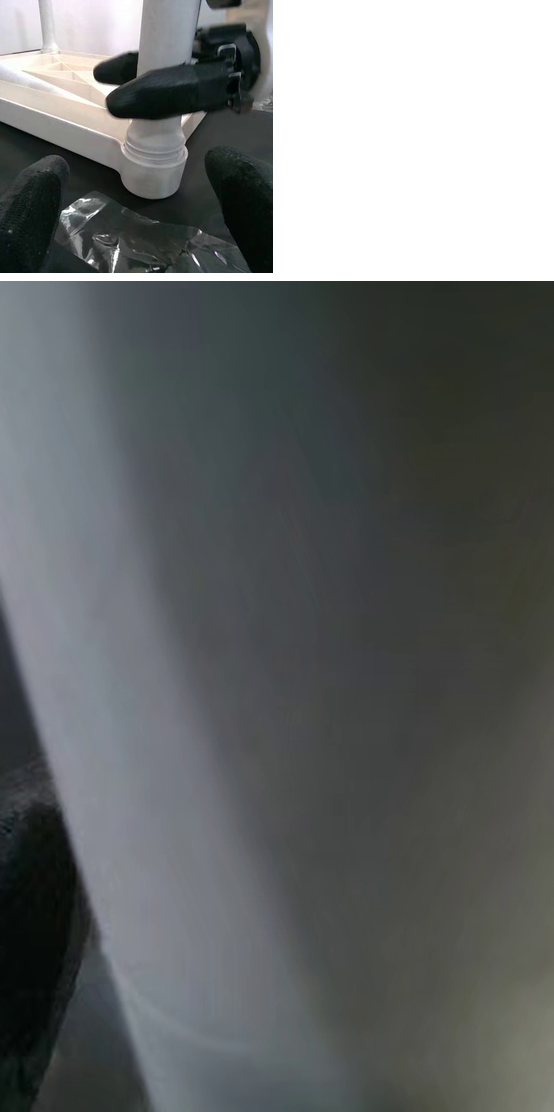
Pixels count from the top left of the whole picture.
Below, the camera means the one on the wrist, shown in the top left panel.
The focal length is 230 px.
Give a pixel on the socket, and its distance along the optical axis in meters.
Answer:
(155, 171), 0.187 meters

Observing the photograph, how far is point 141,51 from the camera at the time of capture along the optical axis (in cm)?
16.1

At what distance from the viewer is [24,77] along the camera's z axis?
34.3 cm

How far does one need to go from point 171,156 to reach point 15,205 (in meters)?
0.14

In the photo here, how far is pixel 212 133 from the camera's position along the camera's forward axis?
32.2 centimetres

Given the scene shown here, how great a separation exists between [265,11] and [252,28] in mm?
11

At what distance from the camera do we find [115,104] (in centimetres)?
12.7

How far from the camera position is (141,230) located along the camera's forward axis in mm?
165

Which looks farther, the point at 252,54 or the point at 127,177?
the point at 127,177

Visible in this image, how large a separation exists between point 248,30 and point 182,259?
0.496 ft

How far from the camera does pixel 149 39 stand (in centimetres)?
15.1

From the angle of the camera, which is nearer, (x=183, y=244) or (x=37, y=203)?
(x=37, y=203)

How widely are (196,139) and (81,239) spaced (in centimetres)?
19.9

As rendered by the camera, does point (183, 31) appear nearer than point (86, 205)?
Yes

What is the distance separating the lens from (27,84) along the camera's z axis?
1.107ft

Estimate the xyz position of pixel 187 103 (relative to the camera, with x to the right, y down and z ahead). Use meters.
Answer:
(0.027, -0.018, 0.128)

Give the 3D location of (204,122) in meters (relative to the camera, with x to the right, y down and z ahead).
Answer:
(0.101, -0.021, 0.354)

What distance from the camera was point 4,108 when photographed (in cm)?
27.7
